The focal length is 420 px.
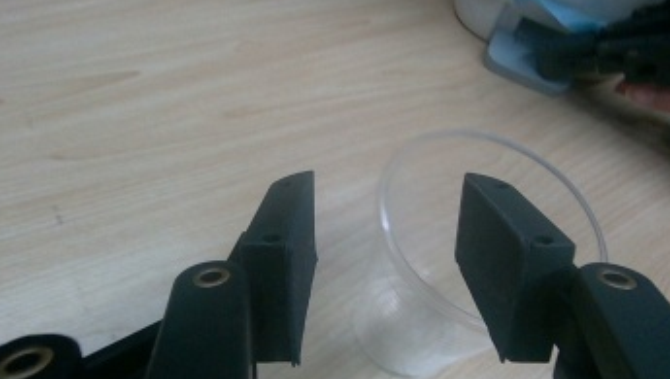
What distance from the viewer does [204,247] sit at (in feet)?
0.673

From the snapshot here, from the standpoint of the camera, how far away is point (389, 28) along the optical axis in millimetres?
335

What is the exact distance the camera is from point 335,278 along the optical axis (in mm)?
206

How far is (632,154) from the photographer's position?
0.292 meters

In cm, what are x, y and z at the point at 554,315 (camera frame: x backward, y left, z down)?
(-7.6, -4.1, 2.3)

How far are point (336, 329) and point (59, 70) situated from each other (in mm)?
223

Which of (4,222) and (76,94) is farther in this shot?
(76,94)

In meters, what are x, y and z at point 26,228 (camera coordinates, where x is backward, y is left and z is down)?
(-0.198, 0.142, 0.018)

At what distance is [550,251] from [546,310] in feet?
0.038

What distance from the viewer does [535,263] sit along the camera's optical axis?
7.4cm

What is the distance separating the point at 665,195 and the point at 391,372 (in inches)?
9.06

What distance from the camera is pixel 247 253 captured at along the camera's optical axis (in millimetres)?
77

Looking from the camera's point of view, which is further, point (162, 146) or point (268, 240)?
point (162, 146)

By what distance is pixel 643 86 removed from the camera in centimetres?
26.4

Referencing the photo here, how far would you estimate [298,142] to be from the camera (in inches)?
9.93

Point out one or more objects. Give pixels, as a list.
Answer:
- clear cup [422, 298]

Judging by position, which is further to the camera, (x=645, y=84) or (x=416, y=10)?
(x=416, y=10)

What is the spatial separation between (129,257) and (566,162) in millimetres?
268
